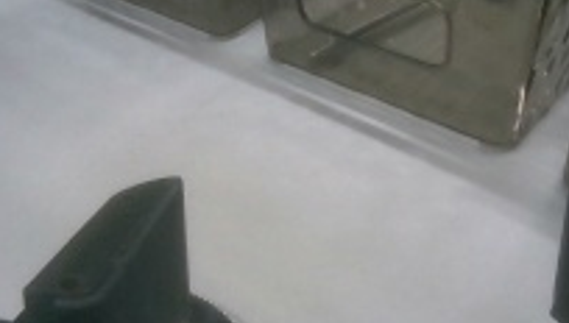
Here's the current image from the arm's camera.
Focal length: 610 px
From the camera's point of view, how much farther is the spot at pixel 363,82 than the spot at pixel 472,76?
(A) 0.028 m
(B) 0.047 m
(B) 0.047 m
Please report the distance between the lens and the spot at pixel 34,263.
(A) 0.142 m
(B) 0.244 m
(B) 0.244 m
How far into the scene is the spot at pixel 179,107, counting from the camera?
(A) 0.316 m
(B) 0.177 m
(A) 0.316 m
